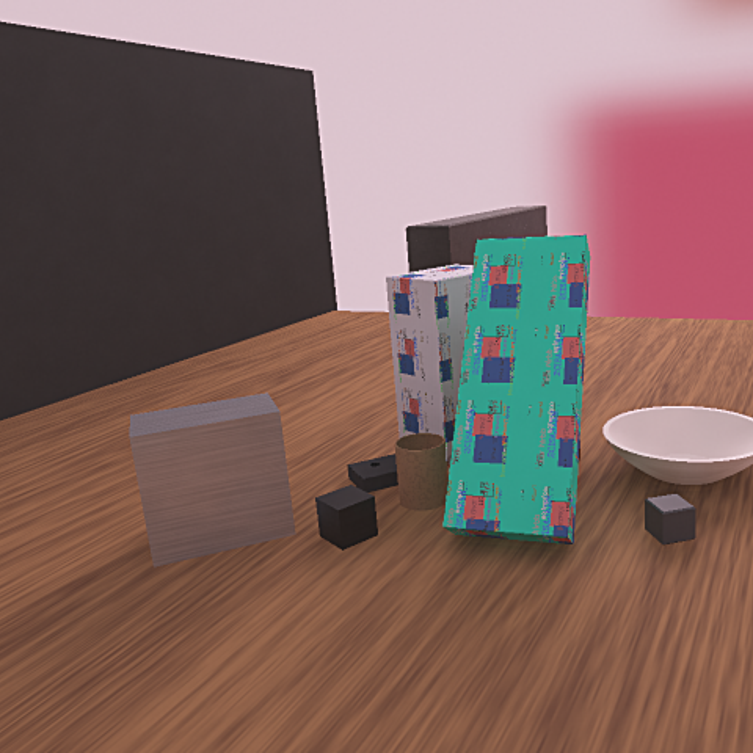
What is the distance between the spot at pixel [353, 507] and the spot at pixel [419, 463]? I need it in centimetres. 6.7
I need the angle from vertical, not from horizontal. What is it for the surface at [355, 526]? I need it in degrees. 0
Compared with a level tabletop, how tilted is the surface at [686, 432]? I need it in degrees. 41
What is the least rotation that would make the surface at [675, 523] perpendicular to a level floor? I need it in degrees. 0
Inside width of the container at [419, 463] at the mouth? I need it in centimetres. 3.7
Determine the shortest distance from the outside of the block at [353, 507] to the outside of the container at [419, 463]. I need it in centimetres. 4.1
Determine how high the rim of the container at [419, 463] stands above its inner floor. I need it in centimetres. 4.1
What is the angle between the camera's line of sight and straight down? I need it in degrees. 75
